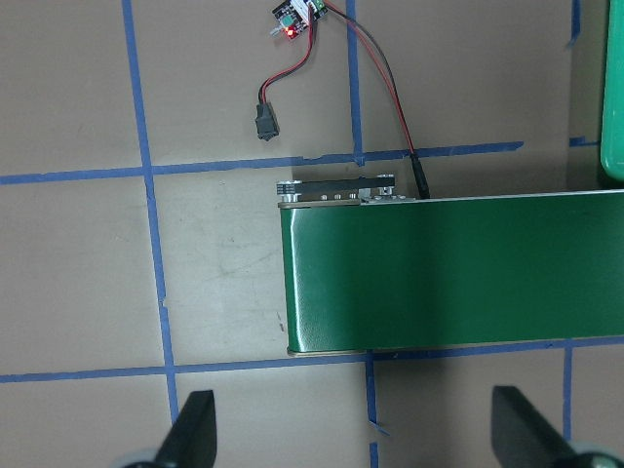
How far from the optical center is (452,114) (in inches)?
19.83

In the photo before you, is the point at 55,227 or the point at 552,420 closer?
the point at 55,227

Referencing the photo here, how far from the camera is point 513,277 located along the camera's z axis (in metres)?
0.453

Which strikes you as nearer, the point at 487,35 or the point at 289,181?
the point at 289,181

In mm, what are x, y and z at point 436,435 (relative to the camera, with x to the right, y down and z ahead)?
(151, 247, 560)

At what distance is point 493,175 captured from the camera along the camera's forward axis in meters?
0.514

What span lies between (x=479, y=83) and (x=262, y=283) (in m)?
0.332

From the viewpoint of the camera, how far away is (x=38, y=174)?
51.1 centimetres

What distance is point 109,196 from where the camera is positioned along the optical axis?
516mm

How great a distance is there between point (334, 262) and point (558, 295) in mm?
228

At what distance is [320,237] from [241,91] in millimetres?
190

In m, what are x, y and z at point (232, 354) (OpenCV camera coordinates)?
(-0.099, 0.143, 0.545)

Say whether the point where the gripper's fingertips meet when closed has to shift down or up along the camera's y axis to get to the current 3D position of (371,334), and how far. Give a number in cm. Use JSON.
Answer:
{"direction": "down", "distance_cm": 4.3}

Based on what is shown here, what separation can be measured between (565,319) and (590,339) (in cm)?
12.0

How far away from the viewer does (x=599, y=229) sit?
0.448m

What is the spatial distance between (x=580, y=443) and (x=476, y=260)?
0.311 metres

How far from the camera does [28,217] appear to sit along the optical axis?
51.9 centimetres

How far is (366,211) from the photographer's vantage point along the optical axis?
0.443 m

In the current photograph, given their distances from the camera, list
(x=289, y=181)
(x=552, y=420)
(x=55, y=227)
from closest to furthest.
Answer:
(x=289, y=181) < (x=55, y=227) < (x=552, y=420)

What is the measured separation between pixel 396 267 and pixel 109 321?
1.130 ft

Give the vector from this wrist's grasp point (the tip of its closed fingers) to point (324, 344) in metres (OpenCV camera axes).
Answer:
(-0.003, 0.054, 0.301)

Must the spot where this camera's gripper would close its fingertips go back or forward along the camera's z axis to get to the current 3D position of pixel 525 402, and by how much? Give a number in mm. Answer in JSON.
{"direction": "back", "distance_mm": 30}

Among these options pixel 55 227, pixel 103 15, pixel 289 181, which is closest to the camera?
pixel 289 181

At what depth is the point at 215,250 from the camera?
1.725 feet

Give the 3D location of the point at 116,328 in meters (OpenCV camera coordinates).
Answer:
(-0.237, 0.110, 0.540)

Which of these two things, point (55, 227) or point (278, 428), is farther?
point (278, 428)

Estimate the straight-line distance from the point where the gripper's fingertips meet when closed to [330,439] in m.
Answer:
0.446
